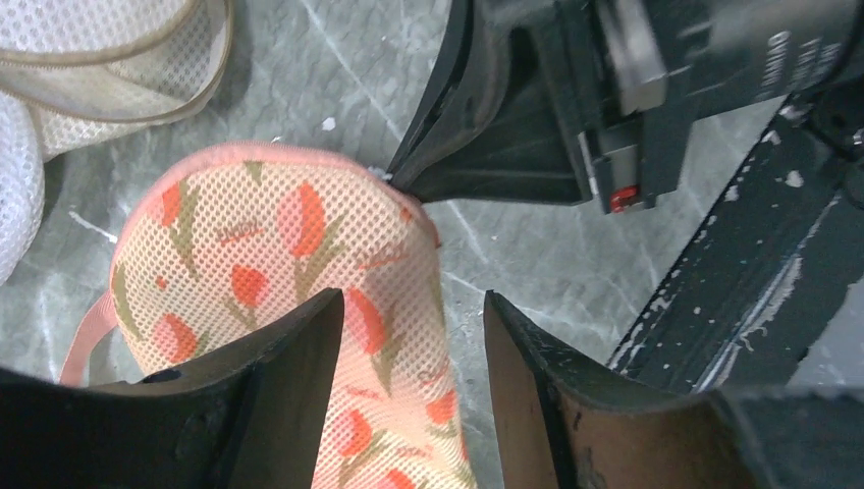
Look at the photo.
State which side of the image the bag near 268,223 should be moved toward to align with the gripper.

right

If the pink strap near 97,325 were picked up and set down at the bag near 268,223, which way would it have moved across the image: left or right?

right

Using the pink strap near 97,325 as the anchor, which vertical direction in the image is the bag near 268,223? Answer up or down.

up

